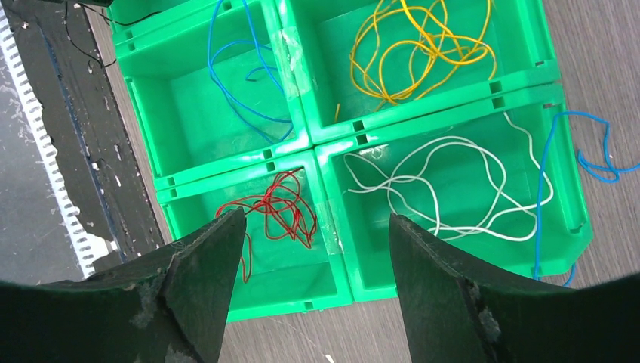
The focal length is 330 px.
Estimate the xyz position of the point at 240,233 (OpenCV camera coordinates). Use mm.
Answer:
(-36, 22, 143)

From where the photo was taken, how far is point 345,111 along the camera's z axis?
0.300 m

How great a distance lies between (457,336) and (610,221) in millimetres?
282

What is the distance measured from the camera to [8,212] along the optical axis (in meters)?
0.417

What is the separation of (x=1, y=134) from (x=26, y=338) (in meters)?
0.514

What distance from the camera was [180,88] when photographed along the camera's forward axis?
0.339 m

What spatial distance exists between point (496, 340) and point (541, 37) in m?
0.247

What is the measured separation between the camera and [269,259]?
33.9 cm

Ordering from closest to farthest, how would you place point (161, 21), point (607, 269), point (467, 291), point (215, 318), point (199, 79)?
point (467, 291) < point (215, 318) < point (161, 21) < point (607, 269) < point (199, 79)

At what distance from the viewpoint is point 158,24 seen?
251 mm

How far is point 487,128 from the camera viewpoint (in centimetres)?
27.5

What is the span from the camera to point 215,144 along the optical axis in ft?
1.108

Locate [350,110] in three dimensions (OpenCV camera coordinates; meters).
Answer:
(0.026, -0.066, 0.299)

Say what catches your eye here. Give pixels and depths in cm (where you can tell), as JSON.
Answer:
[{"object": "green bin", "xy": [324, 139], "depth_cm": 23.2}, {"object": "blue cable", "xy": [581, 115]}]

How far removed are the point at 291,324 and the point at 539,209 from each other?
0.257 meters

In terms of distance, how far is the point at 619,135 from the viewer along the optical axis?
0.843 feet

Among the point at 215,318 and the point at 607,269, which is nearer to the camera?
the point at 215,318

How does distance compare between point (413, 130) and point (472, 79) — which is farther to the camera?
point (472, 79)
